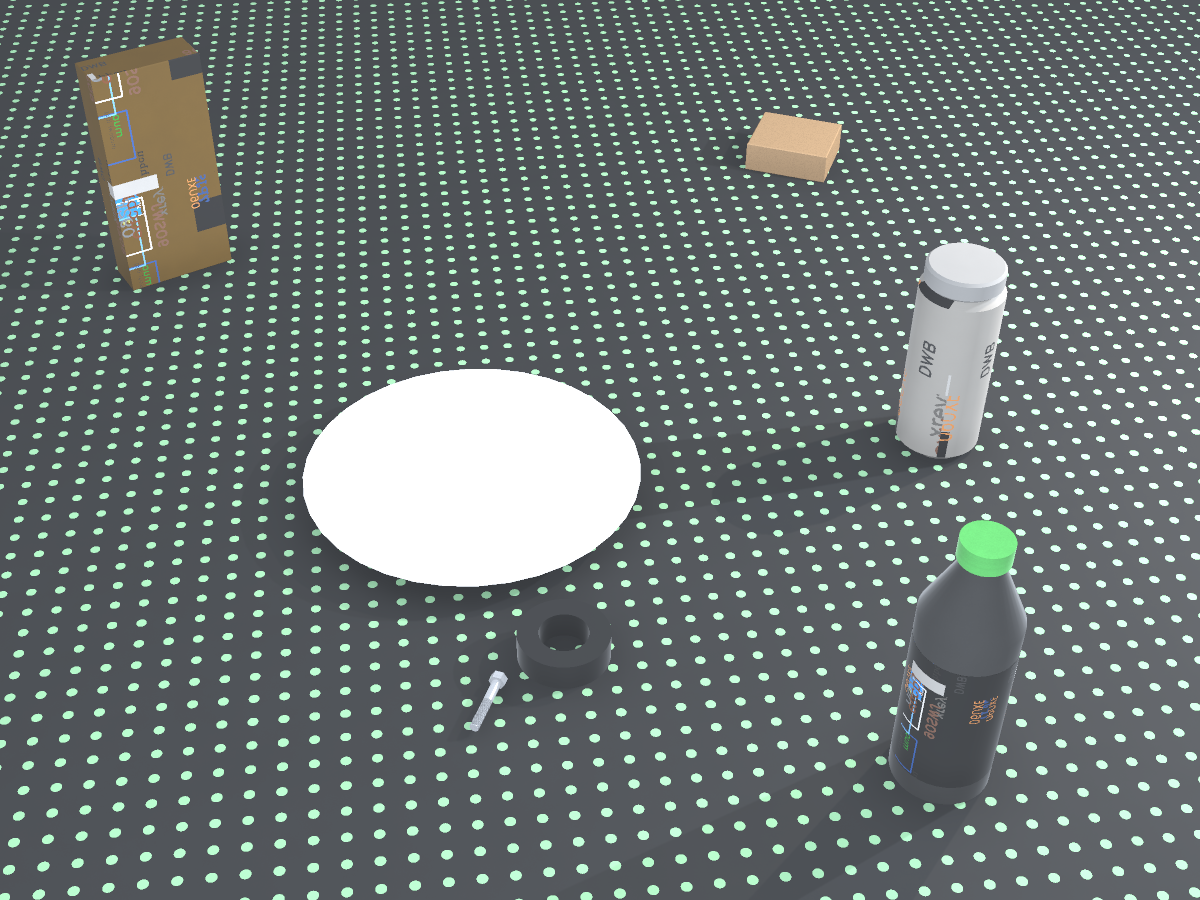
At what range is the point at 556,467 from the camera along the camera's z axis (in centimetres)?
116.8

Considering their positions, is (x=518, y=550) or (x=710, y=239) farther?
(x=710, y=239)

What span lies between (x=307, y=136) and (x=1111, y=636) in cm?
89.1

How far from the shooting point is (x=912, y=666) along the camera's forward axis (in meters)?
0.902

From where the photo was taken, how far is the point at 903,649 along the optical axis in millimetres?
1038

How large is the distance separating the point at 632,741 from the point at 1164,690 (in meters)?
0.335

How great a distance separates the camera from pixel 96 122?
1.252 m

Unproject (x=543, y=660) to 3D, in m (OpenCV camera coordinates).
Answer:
(-0.035, 0.130, 1.002)

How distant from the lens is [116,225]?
4.311 ft

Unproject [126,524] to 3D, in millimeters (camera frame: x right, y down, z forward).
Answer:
(-326, 51, 1122)

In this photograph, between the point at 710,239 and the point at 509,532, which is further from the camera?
the point at 710,239

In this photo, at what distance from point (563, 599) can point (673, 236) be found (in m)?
0.477

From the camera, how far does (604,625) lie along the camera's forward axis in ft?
3.364

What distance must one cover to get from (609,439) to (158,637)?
0.344 metres

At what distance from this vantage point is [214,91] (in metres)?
1.618

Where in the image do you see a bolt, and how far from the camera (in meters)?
(488, 699), 0.993 meters

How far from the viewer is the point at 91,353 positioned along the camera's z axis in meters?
1.275

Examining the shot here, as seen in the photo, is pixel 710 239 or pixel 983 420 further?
pixel 710 239

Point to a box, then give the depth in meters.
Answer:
(155, 160), 1.289 meters
